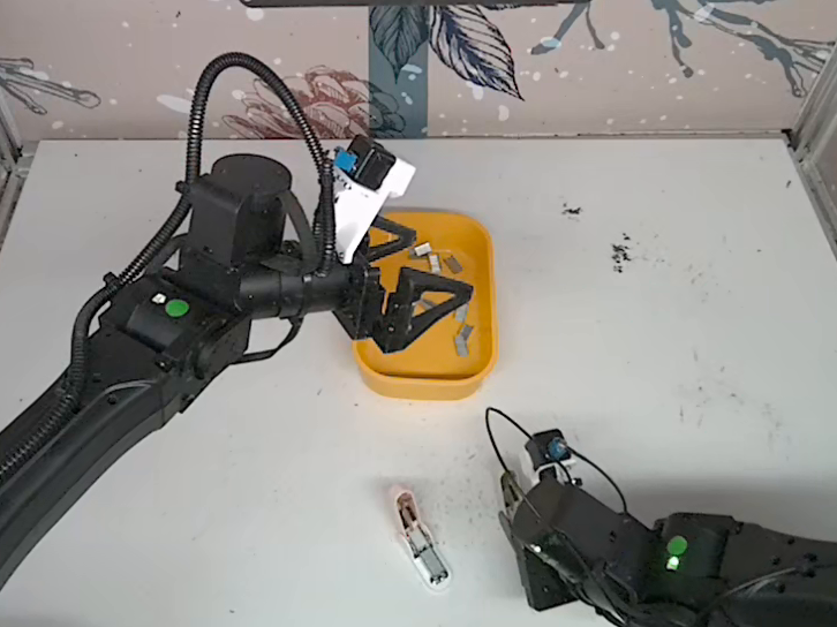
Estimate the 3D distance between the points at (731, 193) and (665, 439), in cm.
40.5
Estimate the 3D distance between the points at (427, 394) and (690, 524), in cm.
38.2
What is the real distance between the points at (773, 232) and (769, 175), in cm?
10.7
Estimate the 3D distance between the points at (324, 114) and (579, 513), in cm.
74.8
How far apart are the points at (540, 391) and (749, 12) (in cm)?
58.1
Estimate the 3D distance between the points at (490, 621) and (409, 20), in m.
0.733
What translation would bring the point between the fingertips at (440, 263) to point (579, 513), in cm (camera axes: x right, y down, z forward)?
10.0, 18.8, -7.1
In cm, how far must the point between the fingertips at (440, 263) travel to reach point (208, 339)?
23.8
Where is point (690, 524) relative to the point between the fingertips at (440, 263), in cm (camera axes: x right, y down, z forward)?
17.4, 18.7, -9.8
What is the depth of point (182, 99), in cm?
123.1
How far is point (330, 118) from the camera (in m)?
1.252
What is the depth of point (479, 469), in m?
0.918
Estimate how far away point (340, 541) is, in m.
0.873
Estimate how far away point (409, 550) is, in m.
0.848
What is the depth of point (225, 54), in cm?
57.9
